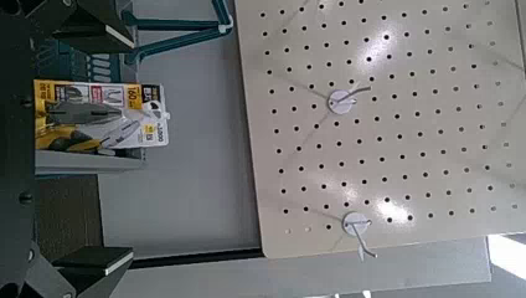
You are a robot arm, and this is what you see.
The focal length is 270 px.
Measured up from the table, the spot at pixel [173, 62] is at 0 centimeters.
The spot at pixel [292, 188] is 3 centimeters above the table.
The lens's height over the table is 42 centimeters.
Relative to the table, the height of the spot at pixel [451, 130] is 3 centimeters.
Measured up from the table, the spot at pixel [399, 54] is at 3 centimeters.
